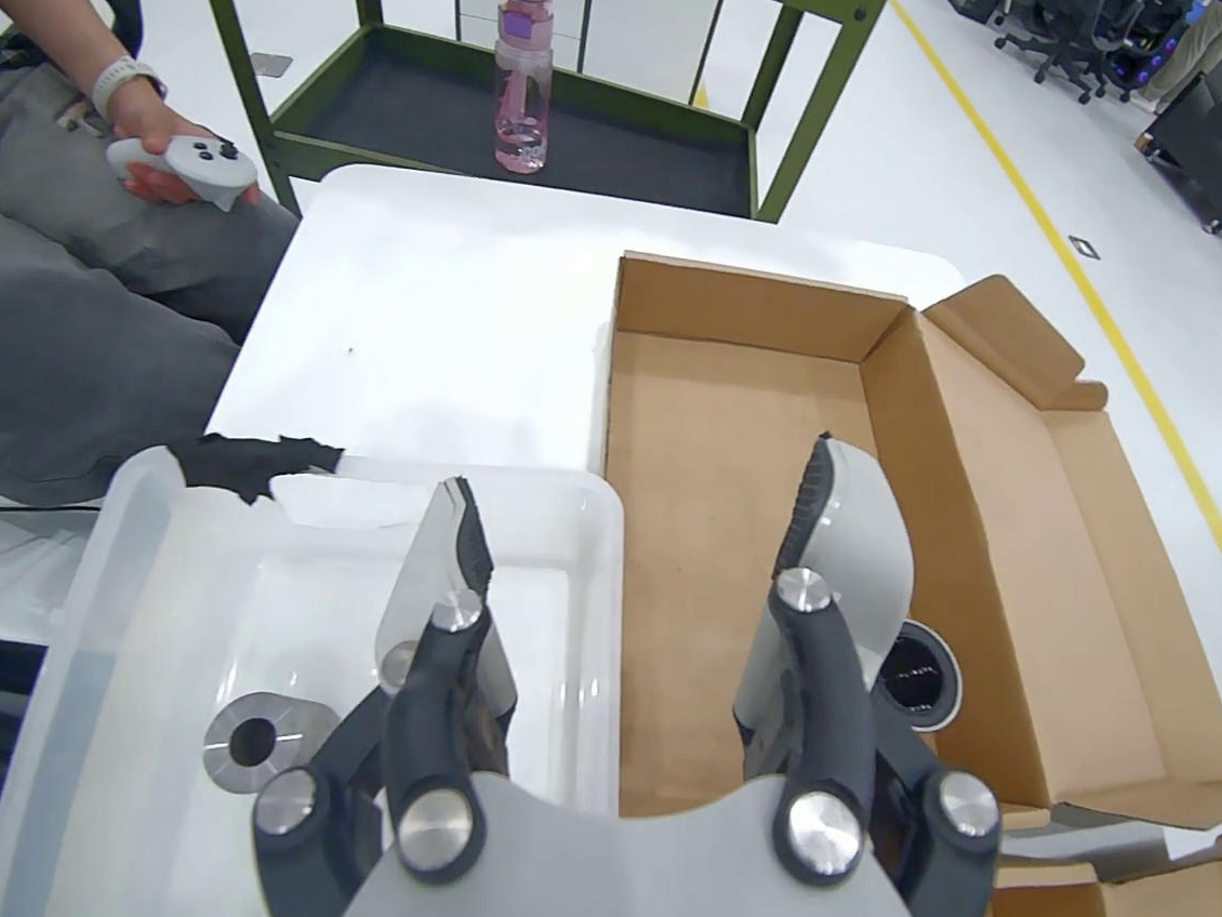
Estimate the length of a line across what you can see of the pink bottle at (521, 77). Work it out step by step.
Actual size ~ 7.4 cm
Endpoints: (495, 77), (551, 78)
Size in pixels = sqrt((551 - 495)**2 + (78 - 77)**2) = 56 px
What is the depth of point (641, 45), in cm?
152.0
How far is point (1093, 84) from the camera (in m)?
2.889
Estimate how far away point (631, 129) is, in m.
0.834
